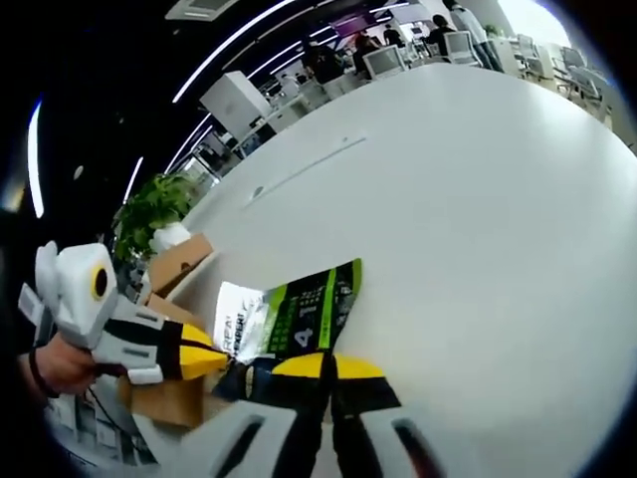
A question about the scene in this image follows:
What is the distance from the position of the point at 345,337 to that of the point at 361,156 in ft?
0.756

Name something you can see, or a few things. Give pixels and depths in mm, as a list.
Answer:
- brown cardboard shoe box (169,274): 225 mm

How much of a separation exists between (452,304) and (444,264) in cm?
2.8

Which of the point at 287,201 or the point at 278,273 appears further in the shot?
the point at 287,201

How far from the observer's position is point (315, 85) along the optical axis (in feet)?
6.818

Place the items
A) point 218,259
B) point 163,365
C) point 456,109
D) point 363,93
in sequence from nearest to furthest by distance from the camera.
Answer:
point 163,365
point 456,109
point 218,259
point 363,93

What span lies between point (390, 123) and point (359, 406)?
1.170 ft

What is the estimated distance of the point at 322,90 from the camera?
2.116m

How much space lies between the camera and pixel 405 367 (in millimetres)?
100

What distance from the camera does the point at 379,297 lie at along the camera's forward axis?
136 mm

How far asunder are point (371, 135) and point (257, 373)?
0.341m

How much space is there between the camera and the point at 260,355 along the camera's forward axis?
0.150 m

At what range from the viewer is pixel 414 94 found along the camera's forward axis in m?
0.320

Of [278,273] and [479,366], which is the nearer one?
[479,366]

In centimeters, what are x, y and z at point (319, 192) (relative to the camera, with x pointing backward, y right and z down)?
(-26.2, -1.0, -8.2)

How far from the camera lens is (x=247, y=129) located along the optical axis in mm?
4176

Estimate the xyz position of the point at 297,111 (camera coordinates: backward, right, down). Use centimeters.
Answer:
(-243.9, -44.1, -207.2)

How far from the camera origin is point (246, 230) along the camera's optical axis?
332 mm
